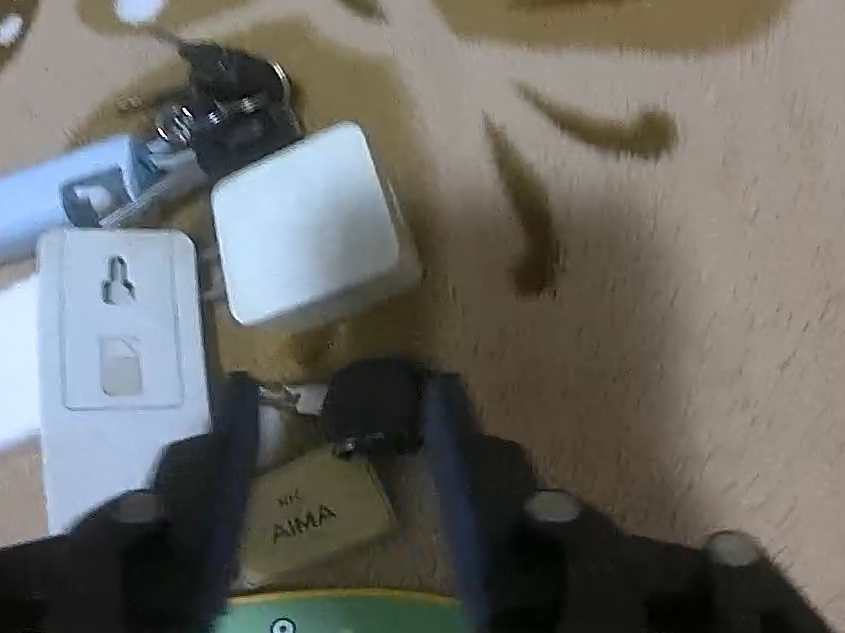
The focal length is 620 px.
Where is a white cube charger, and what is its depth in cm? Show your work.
Location: (313, 238)
Endpoints: (223, 274), (393, 197)
Size in pixels = √((393 - 223)² + (274 - 197)²) = 187 px
Physical size ≈ 5.3 cm
Distance from the camera = focal length · physical size / size in pixels = 620 · 5.3 / 187 = 17.6 cm
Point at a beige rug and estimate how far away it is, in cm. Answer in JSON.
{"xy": [724, 57], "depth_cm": 17.1}
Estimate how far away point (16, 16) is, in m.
0.268
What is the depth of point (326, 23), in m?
0.216
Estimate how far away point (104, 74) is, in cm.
23.7
